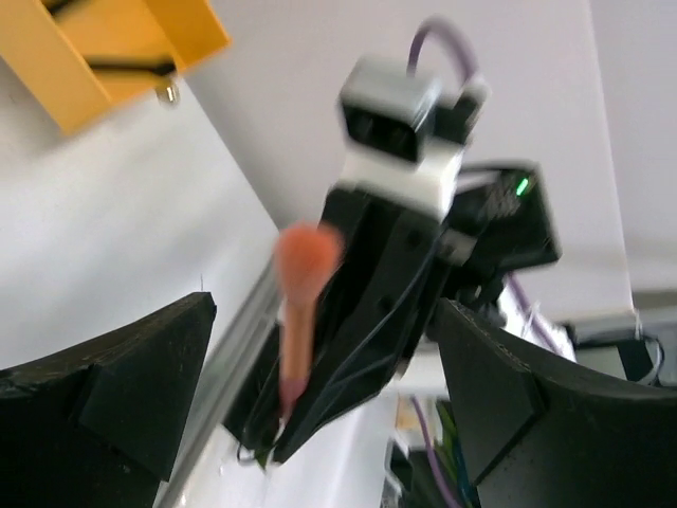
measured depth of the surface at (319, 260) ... 12.8 cm.
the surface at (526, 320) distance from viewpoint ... 38.7 cm.
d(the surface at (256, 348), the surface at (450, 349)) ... 57.8 cm.
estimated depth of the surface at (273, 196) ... 79.4 cm.
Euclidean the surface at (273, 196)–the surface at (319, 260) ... 68.6 cm.
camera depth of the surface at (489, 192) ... 26.0 cm.
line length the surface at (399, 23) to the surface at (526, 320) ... 42.7 cm.
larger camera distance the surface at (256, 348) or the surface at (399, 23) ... The surface at (256, 348).
